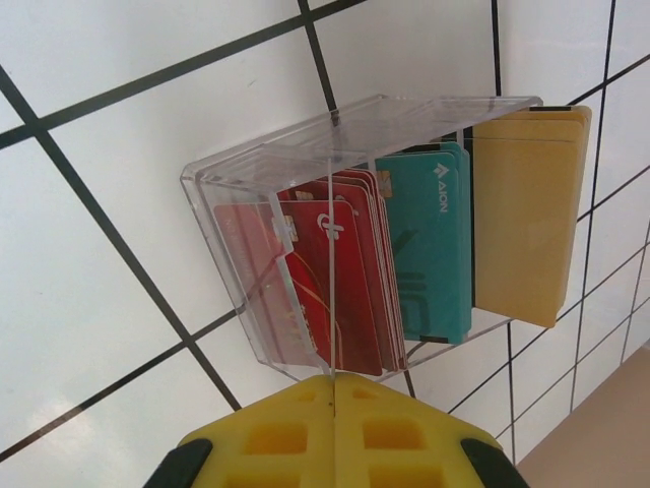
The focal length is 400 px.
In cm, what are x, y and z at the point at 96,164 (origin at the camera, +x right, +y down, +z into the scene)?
(-7.6, -2.8, 13.3)

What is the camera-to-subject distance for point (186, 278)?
0.539 feet

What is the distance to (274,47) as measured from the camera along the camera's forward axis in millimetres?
148

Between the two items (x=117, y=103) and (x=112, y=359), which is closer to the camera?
(x=117, y=103)

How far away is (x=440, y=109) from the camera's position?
5.86 inches

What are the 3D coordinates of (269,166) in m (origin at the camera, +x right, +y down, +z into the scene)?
(-0.018, -0.027, 0.133)

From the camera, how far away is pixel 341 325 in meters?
0.160

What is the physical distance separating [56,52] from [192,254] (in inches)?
3.13

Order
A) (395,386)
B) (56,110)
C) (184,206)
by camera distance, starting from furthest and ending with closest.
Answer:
1. (395,386)
2. (184,206)
3. (56,110)

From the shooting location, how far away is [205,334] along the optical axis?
0.179m

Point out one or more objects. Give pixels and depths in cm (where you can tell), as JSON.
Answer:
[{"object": "teal card", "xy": [432, 244], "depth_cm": 14.9}, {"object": "yellow card", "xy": [523, 214], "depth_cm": 15.1}, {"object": "clear box", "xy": [305, 163]}]

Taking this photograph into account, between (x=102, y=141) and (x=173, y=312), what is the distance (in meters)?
0.072

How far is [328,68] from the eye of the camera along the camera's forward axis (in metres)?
0.162

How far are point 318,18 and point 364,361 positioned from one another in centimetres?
13.7

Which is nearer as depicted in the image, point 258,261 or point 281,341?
point 258,261

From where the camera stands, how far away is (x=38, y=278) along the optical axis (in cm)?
13.7

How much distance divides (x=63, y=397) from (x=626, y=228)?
0.437m

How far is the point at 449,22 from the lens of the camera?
0.182m
